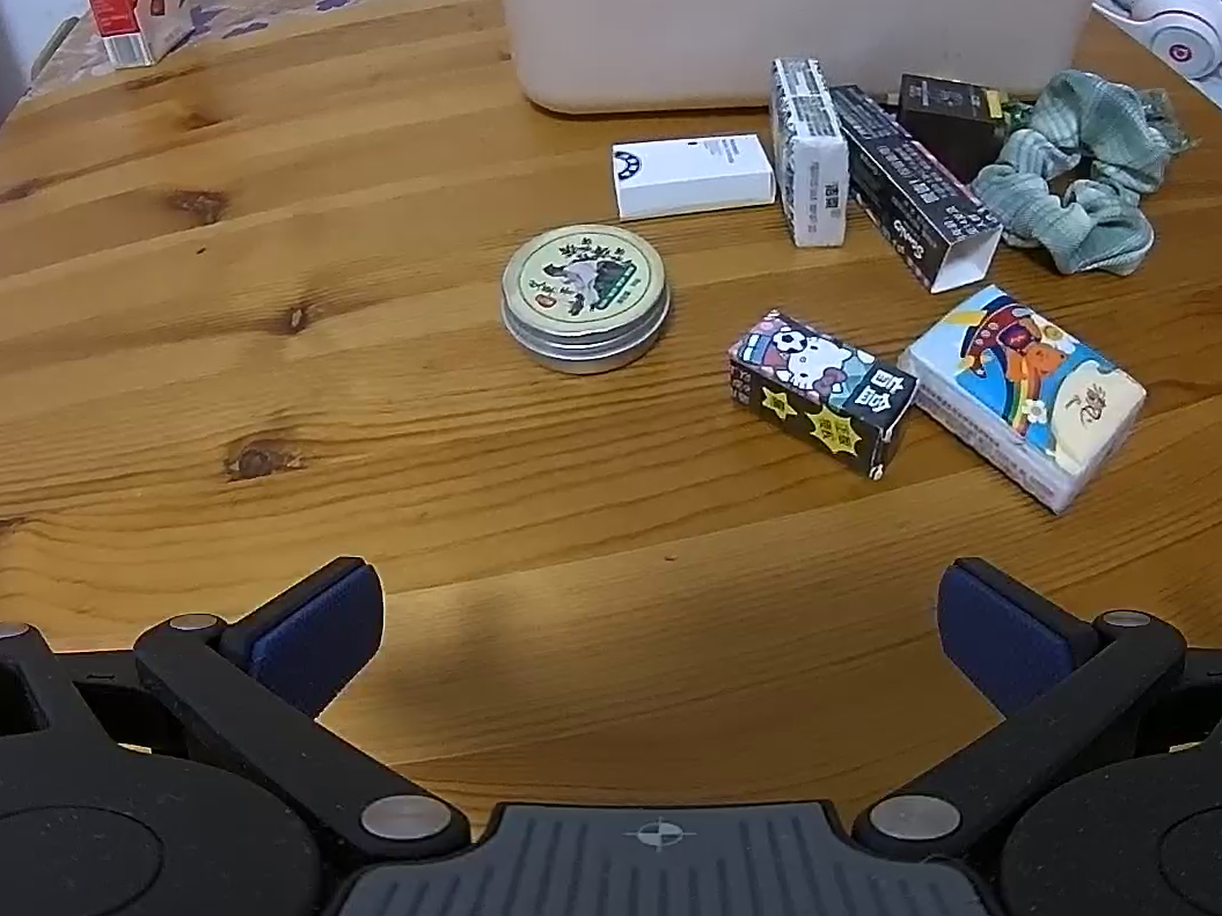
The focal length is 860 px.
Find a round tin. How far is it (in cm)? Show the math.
Location: (583, 294)
Edges: (502, 299), (668, 299)
Size in the image = 668 - 502 = 166 px
Physical size: about 5.2 cm
Distance = focal length * physical size / size in the image = 860 * 5.2 / 166 = 26.9 cm
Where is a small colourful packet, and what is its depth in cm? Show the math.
Location: (821, 388)
Edges: (734, 345), (898, 430)
Size in the image = sqrt((898 - 734)^2 + (430 - 345)^2) = 185 px
Physical size: about 5.3 cm
Distance = focal length * physical size / size in the image = 860 * 5.3 / 185 = 24.6 cm
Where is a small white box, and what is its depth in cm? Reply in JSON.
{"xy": [699, 174], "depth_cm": 32.3}
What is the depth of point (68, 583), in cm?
21.5
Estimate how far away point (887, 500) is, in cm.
23.7
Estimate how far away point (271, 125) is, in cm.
39.7
